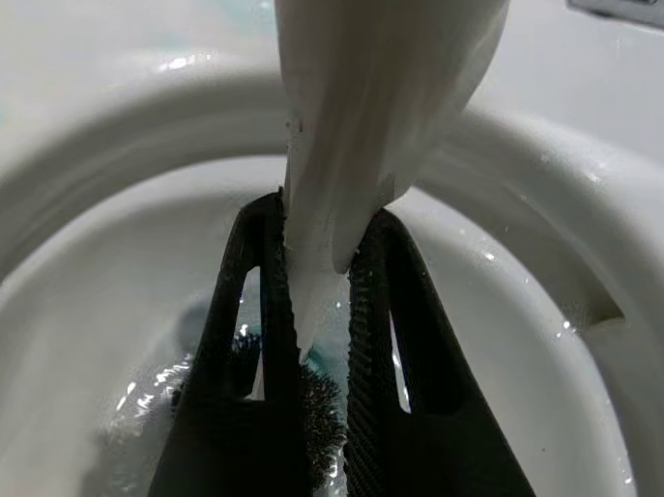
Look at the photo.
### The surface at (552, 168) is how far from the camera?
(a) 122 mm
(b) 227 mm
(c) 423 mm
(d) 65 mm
b

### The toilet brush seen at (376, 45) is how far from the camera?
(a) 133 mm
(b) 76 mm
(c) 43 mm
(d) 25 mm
b

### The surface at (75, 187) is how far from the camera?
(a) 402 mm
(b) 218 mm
b

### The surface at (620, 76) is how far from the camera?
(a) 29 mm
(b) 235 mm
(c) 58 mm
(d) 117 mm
b

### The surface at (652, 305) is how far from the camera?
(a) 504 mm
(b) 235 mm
b

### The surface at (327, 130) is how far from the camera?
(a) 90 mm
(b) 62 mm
a

